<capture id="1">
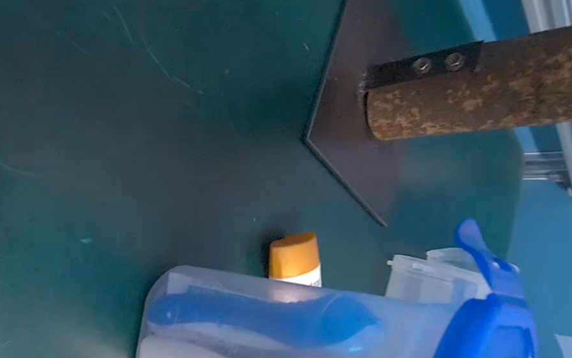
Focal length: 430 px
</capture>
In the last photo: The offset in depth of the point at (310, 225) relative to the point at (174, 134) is 9.7 centimetres.
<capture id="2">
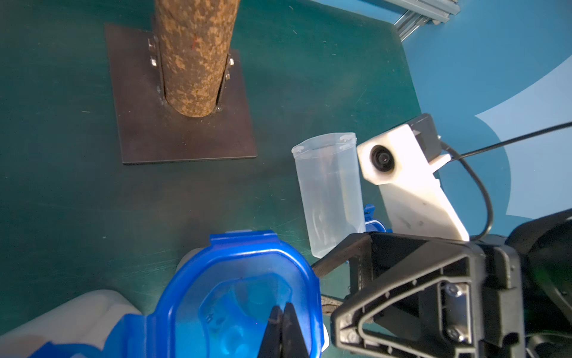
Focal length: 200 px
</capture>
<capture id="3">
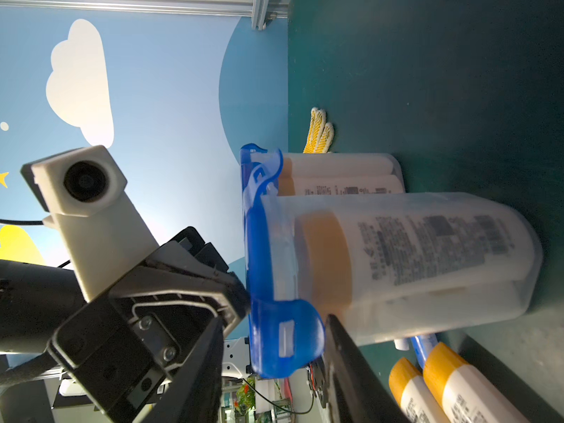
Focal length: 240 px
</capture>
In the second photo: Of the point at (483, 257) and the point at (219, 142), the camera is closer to the point at (483, 257).
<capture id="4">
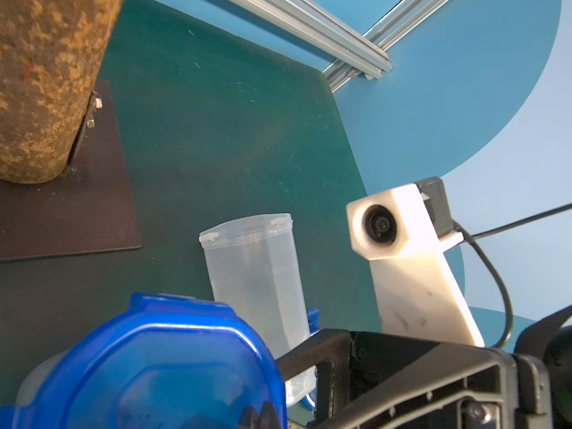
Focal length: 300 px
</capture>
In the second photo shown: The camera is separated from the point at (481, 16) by 38.5 centimetres.
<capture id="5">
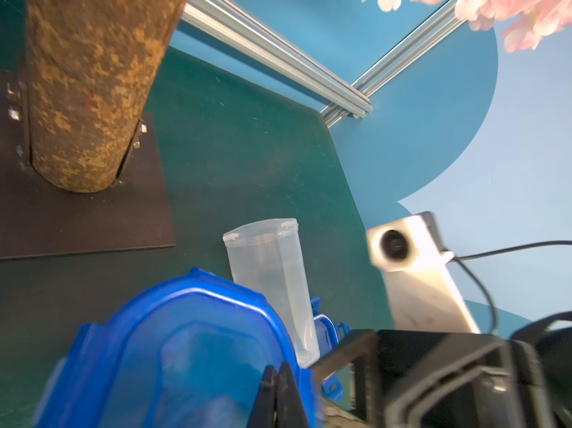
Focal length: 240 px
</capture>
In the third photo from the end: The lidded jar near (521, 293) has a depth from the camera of 13.0 centimetres.
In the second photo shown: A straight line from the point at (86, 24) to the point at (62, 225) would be 18.4 centimetres long.
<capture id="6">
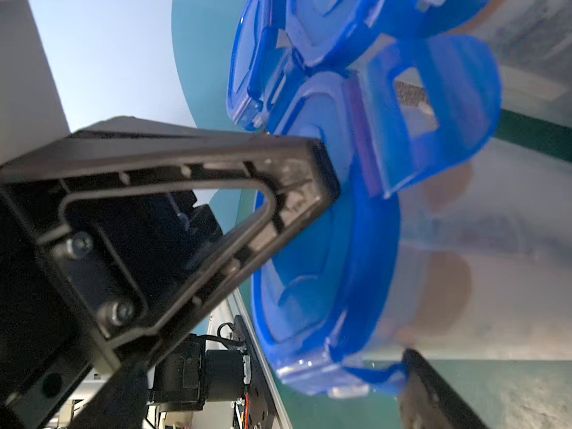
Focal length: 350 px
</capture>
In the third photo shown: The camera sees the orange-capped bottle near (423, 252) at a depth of 11.8 centimetres.
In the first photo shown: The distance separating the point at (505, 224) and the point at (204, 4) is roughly 63.1 centimetres.
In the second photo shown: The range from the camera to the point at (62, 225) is 17.1 centimetres.
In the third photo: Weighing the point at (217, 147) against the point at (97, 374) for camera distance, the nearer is the point at (97, 374).
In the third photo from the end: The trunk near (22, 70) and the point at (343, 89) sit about 55.7 centimetres from each other.
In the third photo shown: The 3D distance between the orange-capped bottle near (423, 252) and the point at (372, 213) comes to 2.8 centimetres.
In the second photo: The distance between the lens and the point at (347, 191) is 22.5 centimetres.
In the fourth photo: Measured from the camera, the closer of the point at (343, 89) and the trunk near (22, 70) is the trunk near (22, 70).
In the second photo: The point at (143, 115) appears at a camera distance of 20.6 centimetres.
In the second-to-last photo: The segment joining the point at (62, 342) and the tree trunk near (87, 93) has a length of 14.1 centimetres.
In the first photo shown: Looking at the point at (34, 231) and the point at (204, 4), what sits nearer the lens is the point at (34, 231).
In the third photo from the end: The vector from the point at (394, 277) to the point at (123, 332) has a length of 12.7 centimetres.
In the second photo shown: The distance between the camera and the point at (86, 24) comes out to 19.9 centimetres.
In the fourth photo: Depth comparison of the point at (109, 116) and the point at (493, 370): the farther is the point at (109, 116).
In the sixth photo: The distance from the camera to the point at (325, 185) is 7.9 centimetres.
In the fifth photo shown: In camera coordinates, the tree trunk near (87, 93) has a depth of 11.6 centimetres.
